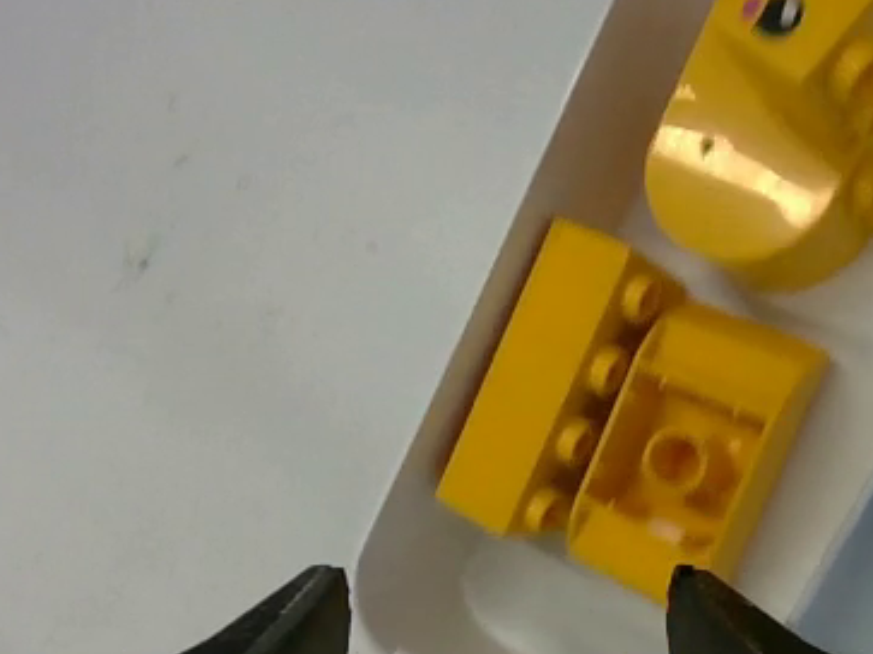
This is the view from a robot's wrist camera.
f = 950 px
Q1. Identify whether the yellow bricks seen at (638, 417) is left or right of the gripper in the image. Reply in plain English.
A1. The yellow bricks seen at (638, 417) is positioned to the gripper's right.

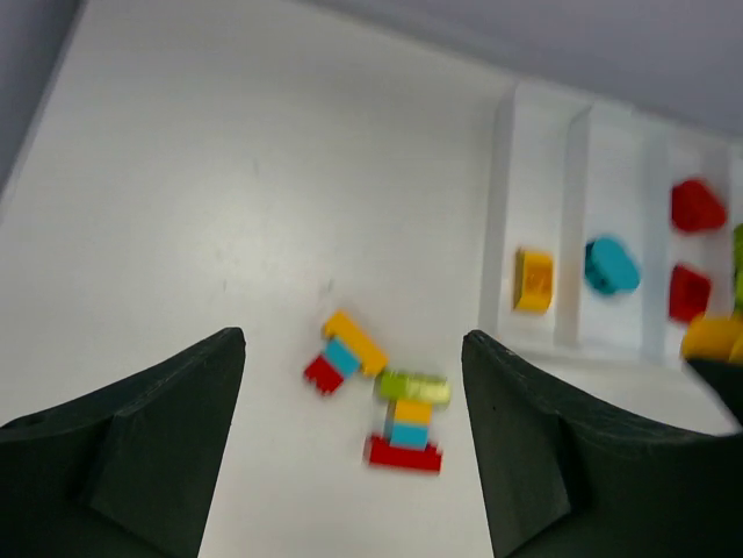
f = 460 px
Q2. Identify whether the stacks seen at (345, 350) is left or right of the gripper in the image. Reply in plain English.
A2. The stacks seen at (345, 350) is positioned to the gripper's left.

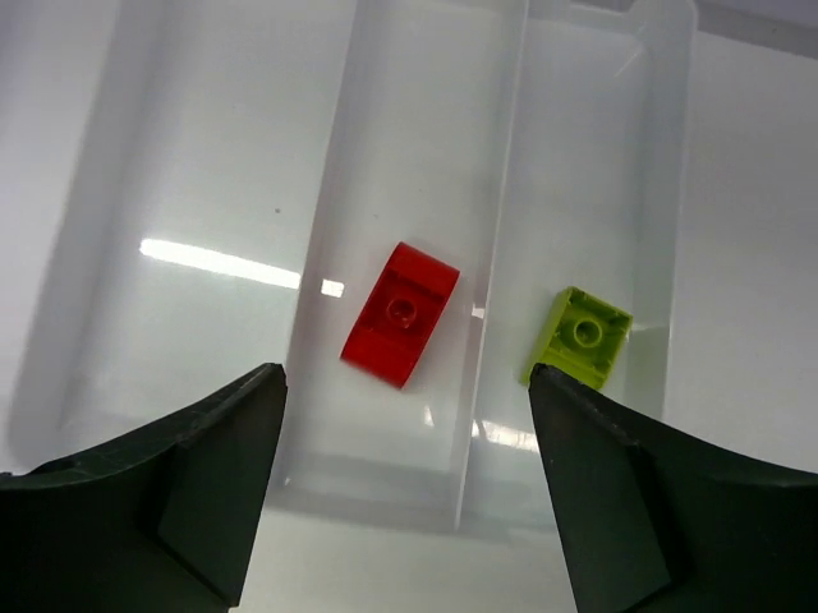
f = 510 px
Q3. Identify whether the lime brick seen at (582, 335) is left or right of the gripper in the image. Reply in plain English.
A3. The lime brick seen at (582, 335) is positioned to the gripper's right.

